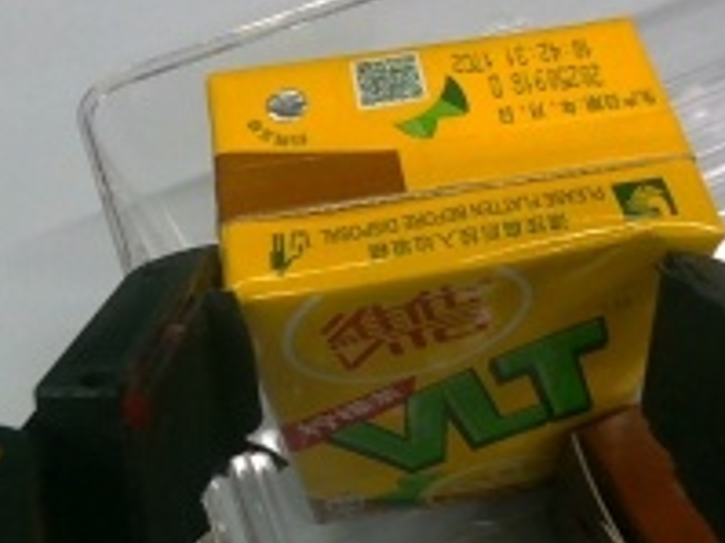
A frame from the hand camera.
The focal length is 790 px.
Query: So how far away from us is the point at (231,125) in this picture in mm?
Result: 102 mm
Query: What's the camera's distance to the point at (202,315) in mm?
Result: 88 mm
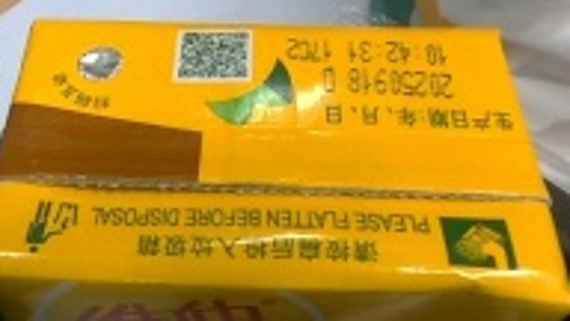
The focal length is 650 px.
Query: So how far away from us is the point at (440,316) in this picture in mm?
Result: 77 mm
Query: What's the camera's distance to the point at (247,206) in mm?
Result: 74 mm
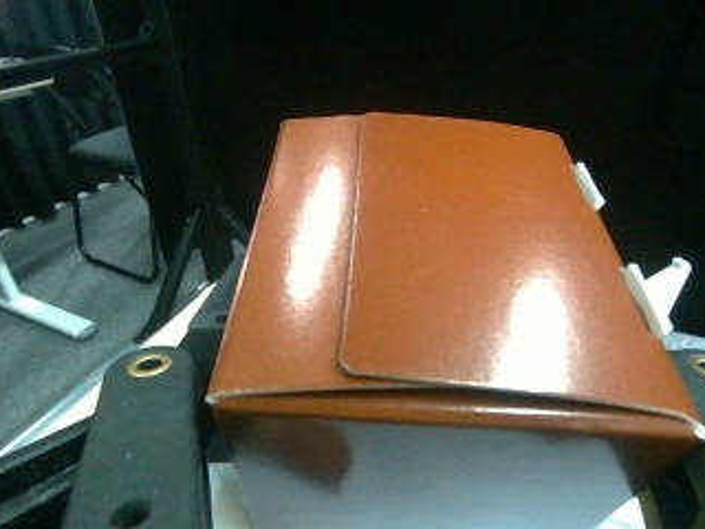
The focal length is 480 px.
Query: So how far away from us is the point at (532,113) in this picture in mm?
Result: 1004 mm
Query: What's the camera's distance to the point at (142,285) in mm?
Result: 1684 mm
